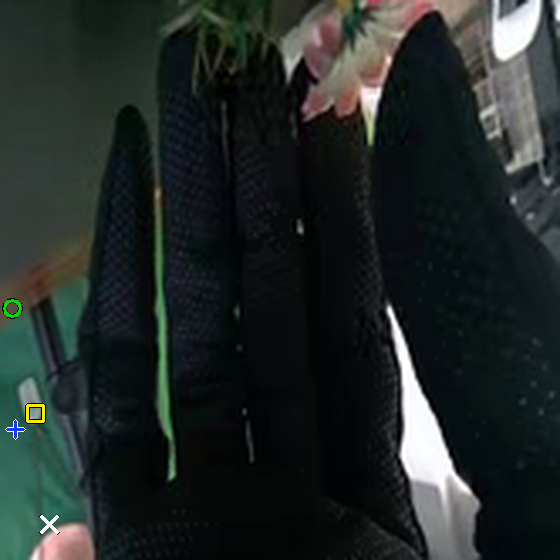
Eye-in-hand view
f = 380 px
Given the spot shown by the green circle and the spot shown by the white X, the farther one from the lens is the spot shown by the white X.
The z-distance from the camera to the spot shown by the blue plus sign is 63.1 cm.
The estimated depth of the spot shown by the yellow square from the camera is 64.7 cm.
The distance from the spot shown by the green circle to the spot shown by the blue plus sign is 44.2 cm.
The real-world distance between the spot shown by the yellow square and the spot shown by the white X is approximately 11.6 cm.
